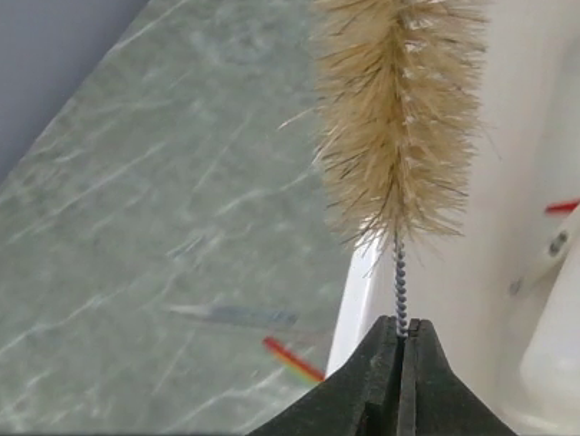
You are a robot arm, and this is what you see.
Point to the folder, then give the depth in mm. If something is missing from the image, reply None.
None
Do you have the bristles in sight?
yes
